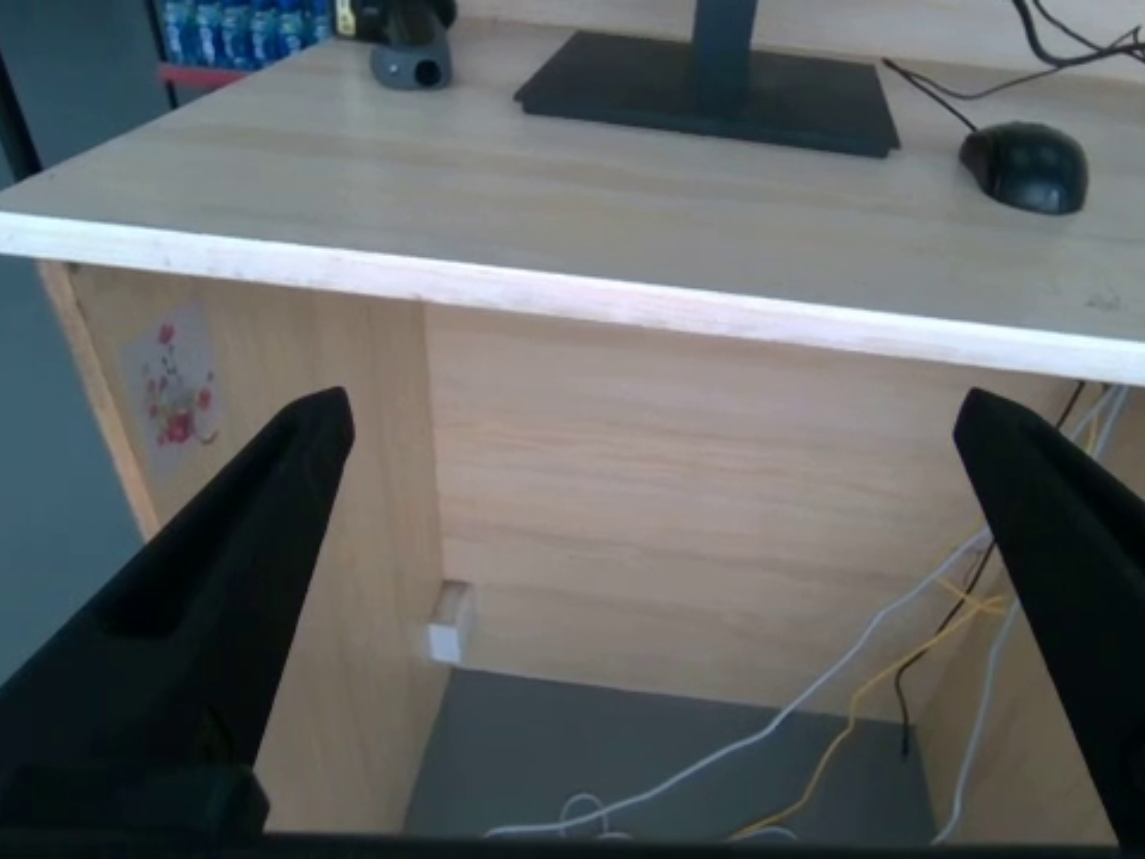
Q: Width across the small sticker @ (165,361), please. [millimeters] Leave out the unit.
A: 49
